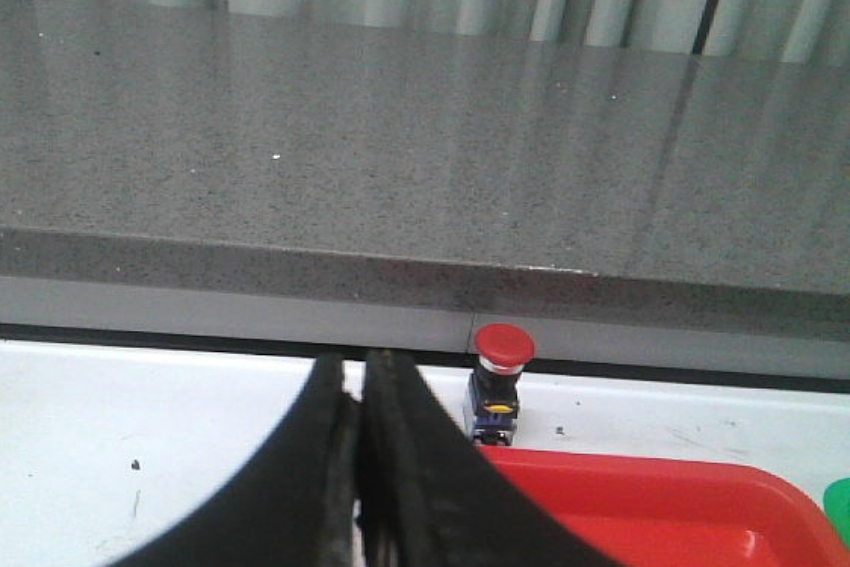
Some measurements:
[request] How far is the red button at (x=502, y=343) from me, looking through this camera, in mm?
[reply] 478 mm, roughly.
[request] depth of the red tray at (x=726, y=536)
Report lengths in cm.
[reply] Depth: 44.7 cm.
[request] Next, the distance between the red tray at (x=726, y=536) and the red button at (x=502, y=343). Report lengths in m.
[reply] Estimated: 0.171 m.
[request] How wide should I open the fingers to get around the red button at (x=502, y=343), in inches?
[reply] My estimate is 1.5 in.
